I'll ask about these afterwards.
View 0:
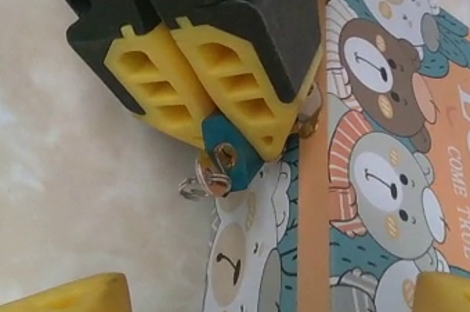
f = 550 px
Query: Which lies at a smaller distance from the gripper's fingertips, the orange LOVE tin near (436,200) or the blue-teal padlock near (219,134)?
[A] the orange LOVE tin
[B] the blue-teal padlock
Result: [B]
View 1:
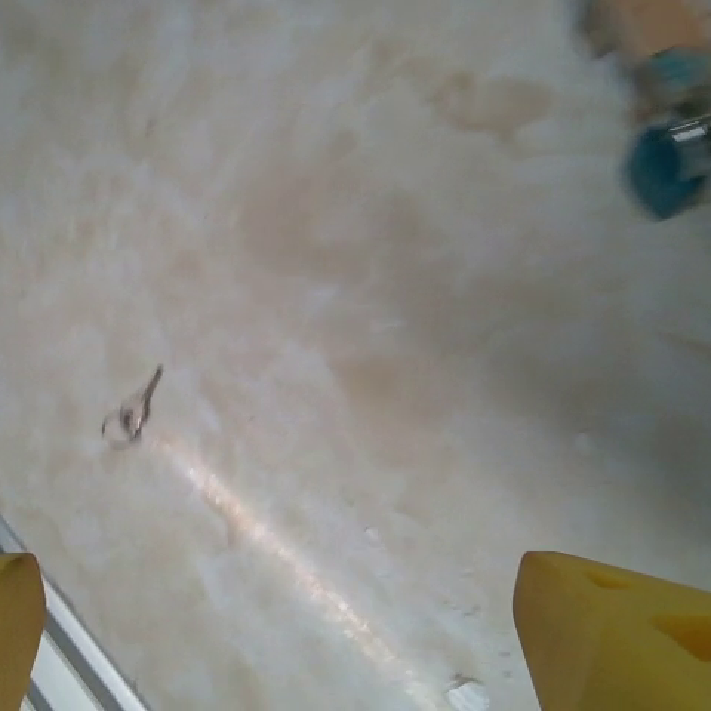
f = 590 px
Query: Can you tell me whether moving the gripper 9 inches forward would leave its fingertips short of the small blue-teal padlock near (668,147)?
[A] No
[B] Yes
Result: [A]
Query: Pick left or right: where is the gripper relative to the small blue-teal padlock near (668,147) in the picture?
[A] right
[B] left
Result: [B]
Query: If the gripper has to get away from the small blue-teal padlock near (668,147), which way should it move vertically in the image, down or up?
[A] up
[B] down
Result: [B]
